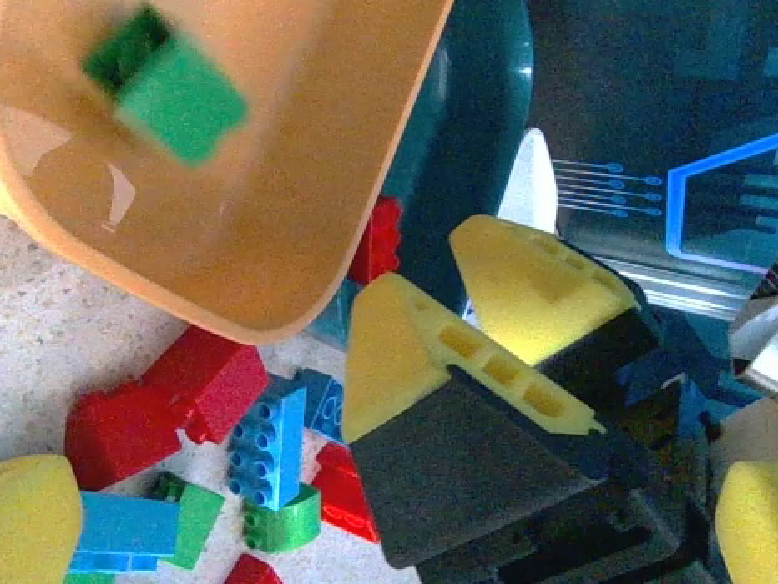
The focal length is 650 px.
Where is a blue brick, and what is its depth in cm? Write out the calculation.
Pixel: (266, 438)
Edge pixels: (260, 506), (270, 382)
Size in pixels = √((270 − 260)² + (506 − 382)²) = 124 px
True size ≈ 6.6 cm
Depth = focal length × true size ÷ size in pixels = 650 × 6.6 ÷ 124 = 34.6 cm
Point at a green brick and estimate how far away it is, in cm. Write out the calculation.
Pixel: (289, 528)
Edge pixels: (244, 534), (319, 510)
Size in pixels = √((319 − 244)² + (534 − 510)²) = 79 px
True size ≈ 4.3 cm
Depth = focal length × true size ÷ size in pixels = 650 × 4.3 ÷ 79 = 35.4 cm
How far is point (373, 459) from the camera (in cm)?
15.4
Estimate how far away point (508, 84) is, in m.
0.446
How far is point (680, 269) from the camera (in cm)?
87.2
